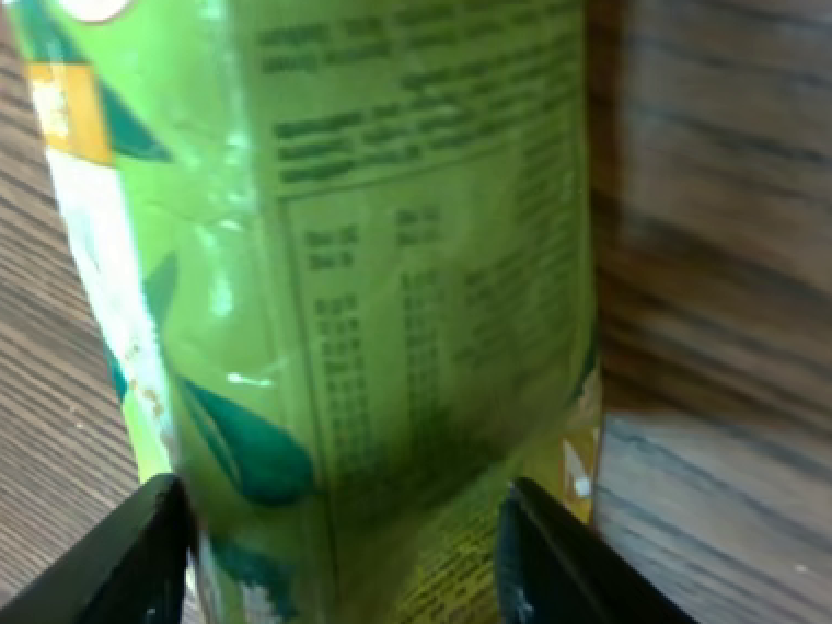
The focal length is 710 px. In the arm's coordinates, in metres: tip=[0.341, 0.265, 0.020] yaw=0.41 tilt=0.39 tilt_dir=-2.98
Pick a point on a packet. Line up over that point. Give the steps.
Packet: pixel (296, 25)
Where the gripper would land: (339, 516)
Offset right in the image ≈ 0.001 m
Offset up in the image ≈ 0.063 m
Image right, in the arm's axes = (cos(yaw), sin(yaw)) = (cos(0.41), sin(0.41)) = (0.917, 0.399)
Image up, in the arm's axes = (-sin(yaw), cos(yaw)) = (-0.399, 0.917)
Move = offset right × image right + offset up × image up = 0.001 × (0.917, 0.399) + 0.063 × (-0.399, 0.917) = (-0.024, 0.058) m
New position = tip + move = (0.341, 0.265) + (-0.024, 0.058) = (0.317, 0.323) m
Distance to move = √((-0.024)² + 0.058²) = 0.063 m
Already lined up (within 0.02 m)? 0.063 ≥ 0.02, so no
